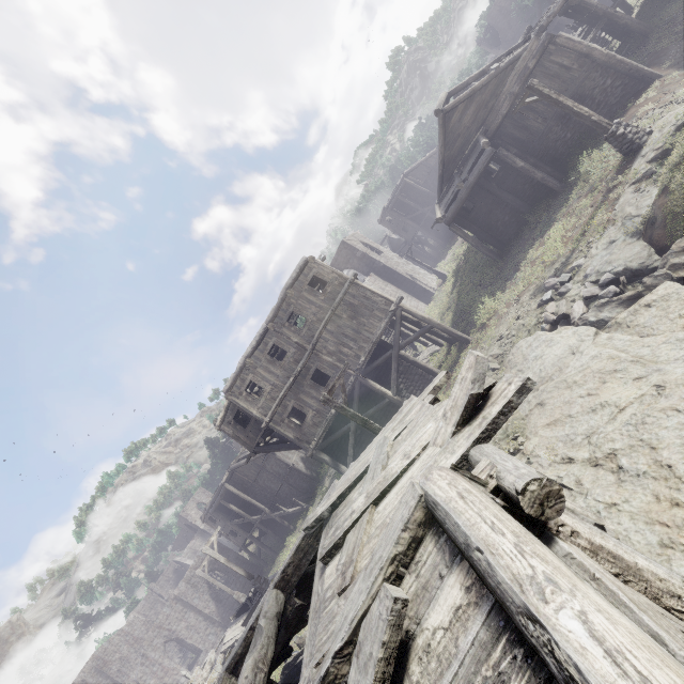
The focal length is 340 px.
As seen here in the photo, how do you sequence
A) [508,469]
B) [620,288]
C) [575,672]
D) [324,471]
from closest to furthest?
[575,672]
[508,469]
[620,288]
[324,471]

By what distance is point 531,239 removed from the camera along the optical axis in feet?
60.2

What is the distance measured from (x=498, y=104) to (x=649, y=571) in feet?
74.2

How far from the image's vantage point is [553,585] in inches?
63.6

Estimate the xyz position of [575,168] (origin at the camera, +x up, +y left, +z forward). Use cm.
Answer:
(843, -1133, 1659)

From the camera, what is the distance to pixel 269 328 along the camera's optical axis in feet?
62.1

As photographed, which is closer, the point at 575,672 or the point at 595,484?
the point at 575,672

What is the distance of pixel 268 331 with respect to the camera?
19.0 meters

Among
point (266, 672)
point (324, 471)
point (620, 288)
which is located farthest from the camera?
point (324, 471)

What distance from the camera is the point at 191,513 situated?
64.1 m

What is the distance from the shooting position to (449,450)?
374cm

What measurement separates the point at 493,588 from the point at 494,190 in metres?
23.1

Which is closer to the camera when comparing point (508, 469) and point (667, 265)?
point (508, 469)

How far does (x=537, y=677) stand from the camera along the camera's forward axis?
160 centimetres

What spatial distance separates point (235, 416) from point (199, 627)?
31.9 m

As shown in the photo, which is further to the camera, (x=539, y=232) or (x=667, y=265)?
(x=539, y=232)

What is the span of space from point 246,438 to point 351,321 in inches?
376

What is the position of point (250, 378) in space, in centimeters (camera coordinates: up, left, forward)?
(-201, 499, 1869)

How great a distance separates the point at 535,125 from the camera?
18.5 m

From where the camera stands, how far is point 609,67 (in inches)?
642

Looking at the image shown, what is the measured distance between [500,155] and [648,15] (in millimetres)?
14307

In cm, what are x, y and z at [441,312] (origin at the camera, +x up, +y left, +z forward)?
(259, -881, 3016)

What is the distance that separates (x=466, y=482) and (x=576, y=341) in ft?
29.0
